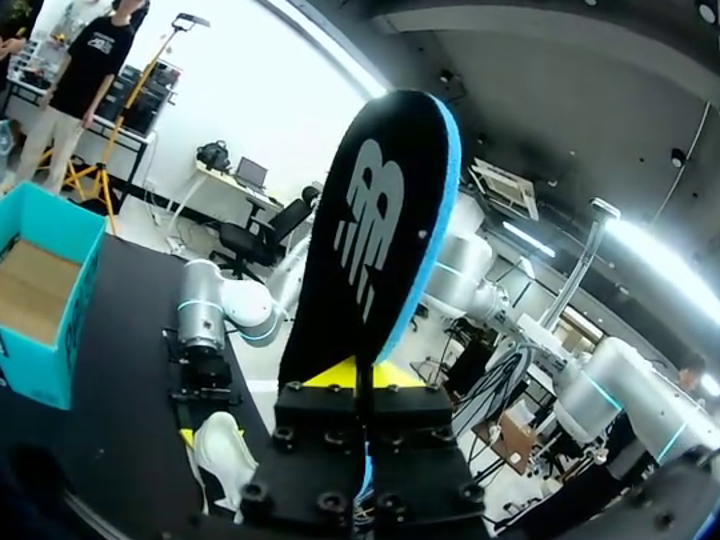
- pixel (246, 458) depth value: 13.5in
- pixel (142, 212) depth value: 90.1in
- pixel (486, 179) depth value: 163.3in
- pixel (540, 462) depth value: 92.6in
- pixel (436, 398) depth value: 3.2in
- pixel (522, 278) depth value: 211.8in
